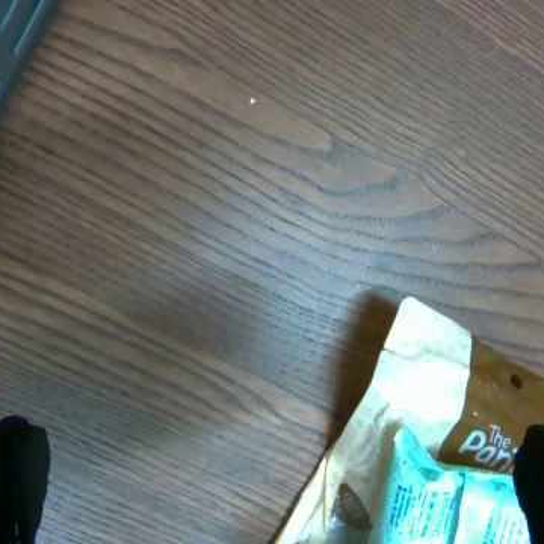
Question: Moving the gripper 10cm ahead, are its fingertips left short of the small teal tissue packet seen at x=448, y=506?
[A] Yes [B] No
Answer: B

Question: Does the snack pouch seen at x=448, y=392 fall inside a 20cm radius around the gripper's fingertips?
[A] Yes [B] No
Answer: A

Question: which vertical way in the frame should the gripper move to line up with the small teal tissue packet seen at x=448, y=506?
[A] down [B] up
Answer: A

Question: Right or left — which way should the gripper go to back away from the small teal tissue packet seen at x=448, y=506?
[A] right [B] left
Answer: B

